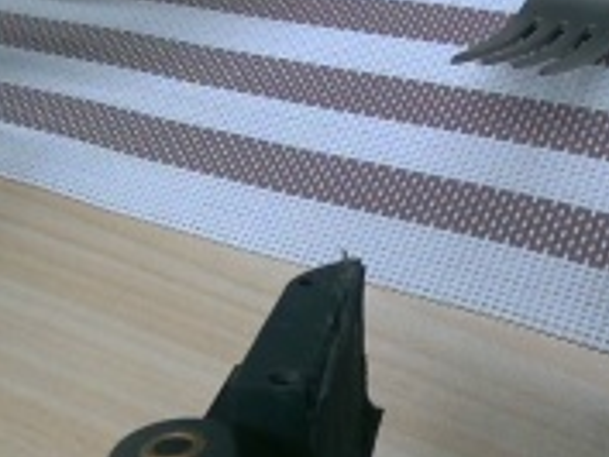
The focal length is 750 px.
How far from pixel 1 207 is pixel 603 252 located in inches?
5.50

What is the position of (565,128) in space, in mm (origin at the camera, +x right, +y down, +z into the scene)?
(52, -20, 143)

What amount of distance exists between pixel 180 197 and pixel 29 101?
0.06 m

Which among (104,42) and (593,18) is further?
(104,42)

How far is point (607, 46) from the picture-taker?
0.14 metres

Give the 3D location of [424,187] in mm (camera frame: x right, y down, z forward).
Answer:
(24, -8, 149)

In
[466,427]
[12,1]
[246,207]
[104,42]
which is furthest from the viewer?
[12,1]

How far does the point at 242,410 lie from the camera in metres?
0.07

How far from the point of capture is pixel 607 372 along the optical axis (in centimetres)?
11.7

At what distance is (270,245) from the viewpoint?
6.17 inches

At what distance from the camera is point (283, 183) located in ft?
0.54

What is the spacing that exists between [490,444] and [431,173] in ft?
0.19

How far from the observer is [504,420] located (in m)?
0.12

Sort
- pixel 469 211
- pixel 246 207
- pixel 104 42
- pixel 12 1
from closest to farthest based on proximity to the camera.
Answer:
pixel 469 211 < pixel 246 207 < pixel 104 42 < pixel 12 1

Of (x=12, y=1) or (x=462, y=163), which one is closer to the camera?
(x=462, y=163)

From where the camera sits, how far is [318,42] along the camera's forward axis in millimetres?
182

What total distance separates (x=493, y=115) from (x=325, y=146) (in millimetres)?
37

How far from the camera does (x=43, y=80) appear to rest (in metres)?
0.21

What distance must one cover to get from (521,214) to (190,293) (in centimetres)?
6.8

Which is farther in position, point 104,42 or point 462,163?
point 104,42

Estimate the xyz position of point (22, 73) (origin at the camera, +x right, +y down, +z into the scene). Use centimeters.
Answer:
(-7.3, -4.1, 21.7)

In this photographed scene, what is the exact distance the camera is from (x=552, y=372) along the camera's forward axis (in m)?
0.12
